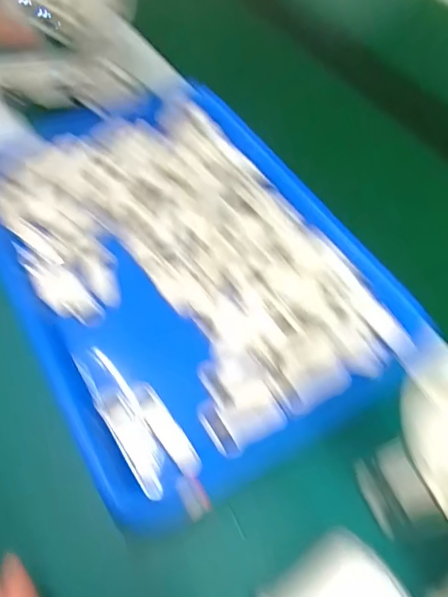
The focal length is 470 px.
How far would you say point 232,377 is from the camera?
0.325 meters

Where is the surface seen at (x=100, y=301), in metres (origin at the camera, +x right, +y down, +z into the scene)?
(-0.097, 0.002, 0.354)

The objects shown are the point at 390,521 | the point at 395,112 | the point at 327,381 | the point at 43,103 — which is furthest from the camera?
the point at 395,112

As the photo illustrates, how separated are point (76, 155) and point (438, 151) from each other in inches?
23.33

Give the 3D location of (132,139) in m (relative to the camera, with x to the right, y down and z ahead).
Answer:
(-0.087, -0.150, 0.430)

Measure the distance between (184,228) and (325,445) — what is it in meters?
0.192

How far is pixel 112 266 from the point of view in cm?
37.3

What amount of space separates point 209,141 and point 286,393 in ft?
0.808

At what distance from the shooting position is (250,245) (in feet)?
1.197

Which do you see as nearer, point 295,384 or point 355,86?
point 295,384

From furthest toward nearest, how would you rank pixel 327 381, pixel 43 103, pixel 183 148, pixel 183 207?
1. pixel 43 103
2. pixel 183 148
3. pixel 183 207
4. pixel 327 381

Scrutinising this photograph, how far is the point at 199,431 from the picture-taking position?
308mm

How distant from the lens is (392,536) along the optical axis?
0.289 meters

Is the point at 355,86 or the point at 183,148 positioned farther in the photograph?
the point at 355,86

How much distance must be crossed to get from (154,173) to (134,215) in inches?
1.92

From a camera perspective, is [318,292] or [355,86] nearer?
[318,292]

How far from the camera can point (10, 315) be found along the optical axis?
553mm

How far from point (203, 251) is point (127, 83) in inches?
8.08

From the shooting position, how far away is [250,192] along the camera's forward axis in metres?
0.395

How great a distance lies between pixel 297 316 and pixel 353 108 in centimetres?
59.4

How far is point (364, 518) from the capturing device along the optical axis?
0.960 ft

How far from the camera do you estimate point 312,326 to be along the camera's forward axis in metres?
0.340

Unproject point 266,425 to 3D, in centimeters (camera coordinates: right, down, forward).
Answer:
(2.7, 8.4, 31.2)
